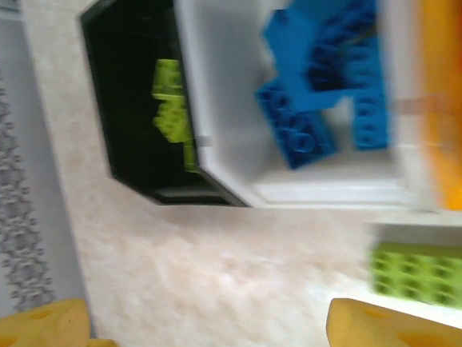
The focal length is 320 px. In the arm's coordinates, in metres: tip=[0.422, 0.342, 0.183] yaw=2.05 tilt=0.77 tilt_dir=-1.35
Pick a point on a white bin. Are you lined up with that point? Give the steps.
White bin: pixel (226, 136)
Spot straight below the gripper: (360, 208)
Offset right in the image ≈ -0.079 m
Offset up in the image ≈ 0.040 m
Image right, in the arm's axes = (cos(yaw), sin(yaw)) = (cos(2.05), sin(2.05)) = (-0.461, 0.887)
Image up, in the arm's axes = (-sin(yaw), cos(yaw)) = (-0.887, -0.461)
Move = offset right × image right + offset up × image up = -0.079 × (-0.461, 0.887) + 0.040 × (-0.887, -0.461) = (0.001, -0.089) m
Goal = tip + move = (0.422, 0.342) + (0.001, -0.089) = (0.423, 0.253) m
Length of the move = √(0.001² + (-0.089)²) = 0.089 m
Lined up (within 0.02 m)? 0.089 ≥ 0.02, so no
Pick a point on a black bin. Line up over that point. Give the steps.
Black bin: pixel (134, 160)
Spot straight below the gripper: (360, 208)
Offset right in the image ≈ -0.196 m
Offset up in the image ≈ 0.011 m
Image right, in the arm's axes = (cos(yaw), sin(yaw)) = (cos(2.05), sin(2.05)) = (-0.461, 0.887)
Image up, in the arm's axes = (-sin(yaw), cos(yaw)) = (-0.887, -0.461)
Move = offset right × image right + offset up × image up = -0.196 × (-0.461, 0.887) + 0.011 × (-0.887, -0.461) = (0.081, -0.179) m
Goal = tip + move = (0.422, 0.342) + (0.081, -0.179) = (0.503, 0.163) m
Length of the move = √(0.081² + (-0.179)²) = 0.196 m
Lined up before the move (within 0.02 m)? 0.196 ≥ 0.02, so no
